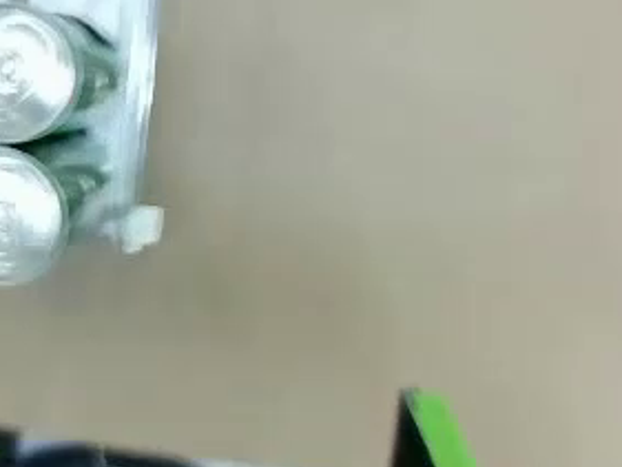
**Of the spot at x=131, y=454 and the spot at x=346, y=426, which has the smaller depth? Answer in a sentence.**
Of the spot at x=131, y=454 and the spot at x=346, y=426, the lower depth value goes to the spot at x=346, y=426.

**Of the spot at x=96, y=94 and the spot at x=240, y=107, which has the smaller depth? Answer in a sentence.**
Of the spot at x=96, y=94 and the spot at x=240, y=107, the lower depth value goes to the spot at x=96, y=94.

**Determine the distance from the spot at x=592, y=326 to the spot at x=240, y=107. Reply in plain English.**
Straight-line distance, the spot at x=592, y=326 to the spot at x=240, y=107: 9.4 in.

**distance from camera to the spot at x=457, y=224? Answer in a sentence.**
The distance between the lens and the spot at x=457, y=224 is 17.1 in.

